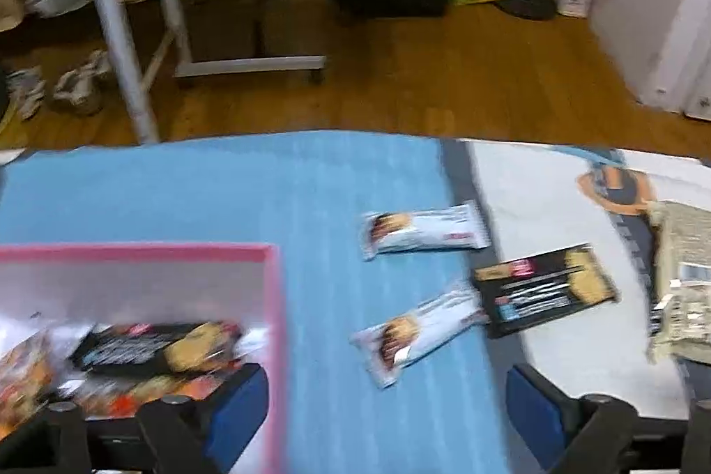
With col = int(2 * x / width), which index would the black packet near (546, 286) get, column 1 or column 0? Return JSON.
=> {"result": "column 1"}
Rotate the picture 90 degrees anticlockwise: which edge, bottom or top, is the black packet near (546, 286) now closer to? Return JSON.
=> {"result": "top"}
